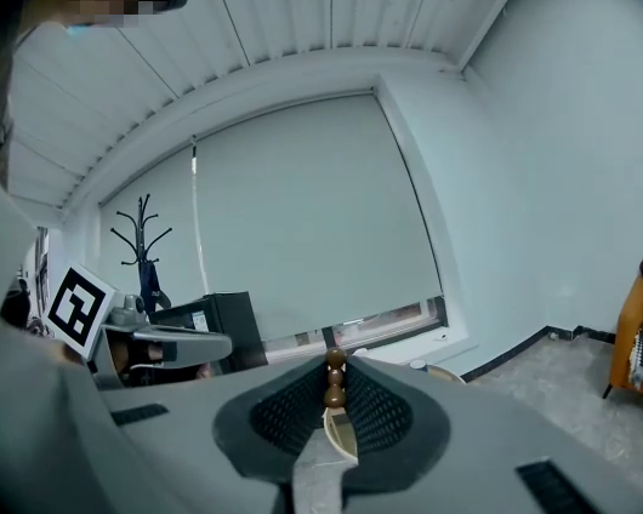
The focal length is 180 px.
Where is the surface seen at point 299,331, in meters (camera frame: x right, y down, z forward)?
(-0.163, 0.520, 1.225)

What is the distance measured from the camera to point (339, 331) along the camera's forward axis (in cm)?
142.0

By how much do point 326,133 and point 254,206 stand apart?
32.48 inches

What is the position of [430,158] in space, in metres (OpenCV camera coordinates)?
(0.730, -0.697, 1.063)

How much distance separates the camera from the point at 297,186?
4.368 feet

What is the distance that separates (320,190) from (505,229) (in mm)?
1395

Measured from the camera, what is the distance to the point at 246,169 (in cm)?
138.9

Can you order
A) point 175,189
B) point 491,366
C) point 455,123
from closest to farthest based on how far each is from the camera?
point 491,366
point 455,123
point 175,189

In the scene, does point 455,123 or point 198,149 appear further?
point 198,149

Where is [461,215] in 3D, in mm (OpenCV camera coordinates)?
(915, -293, 1004)

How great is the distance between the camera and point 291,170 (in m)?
1.350

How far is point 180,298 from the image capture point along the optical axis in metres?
1.340

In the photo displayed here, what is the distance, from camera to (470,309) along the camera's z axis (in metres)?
0.941

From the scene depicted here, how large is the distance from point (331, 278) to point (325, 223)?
384 millimetres

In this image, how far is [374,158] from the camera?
130.5 centimetres

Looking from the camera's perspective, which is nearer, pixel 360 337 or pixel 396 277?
pixel 396 277

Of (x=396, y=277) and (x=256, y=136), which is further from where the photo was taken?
(x=256, y=136)

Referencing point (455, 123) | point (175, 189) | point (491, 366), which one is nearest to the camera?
point (491, 366)

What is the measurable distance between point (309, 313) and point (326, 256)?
0.412m

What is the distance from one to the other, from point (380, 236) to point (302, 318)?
2.578 ft

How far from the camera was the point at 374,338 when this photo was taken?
4.318ft

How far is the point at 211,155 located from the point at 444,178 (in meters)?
1.893

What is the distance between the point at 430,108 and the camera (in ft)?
3.633
